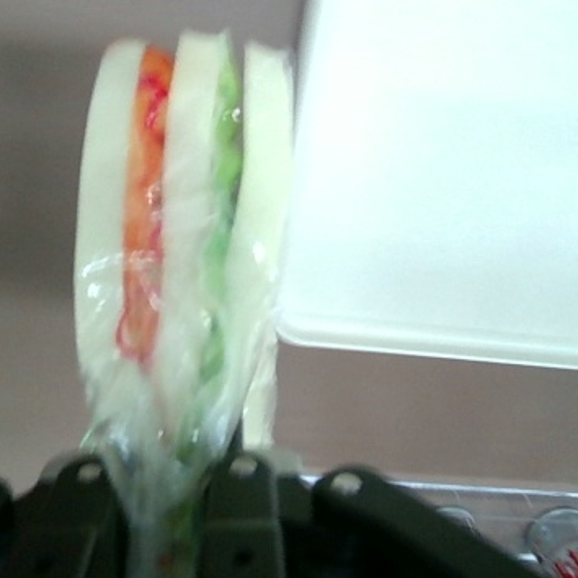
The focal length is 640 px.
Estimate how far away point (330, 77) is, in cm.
37.0
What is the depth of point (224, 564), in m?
0.089
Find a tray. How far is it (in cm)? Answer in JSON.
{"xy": [541, 144], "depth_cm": 39.7}
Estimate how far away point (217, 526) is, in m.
0.099
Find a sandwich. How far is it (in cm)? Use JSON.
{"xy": [180, 260], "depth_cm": 13.9}
